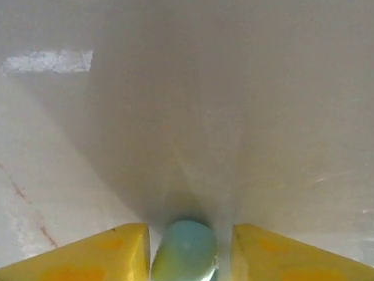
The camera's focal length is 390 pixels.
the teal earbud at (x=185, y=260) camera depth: 89 mm.
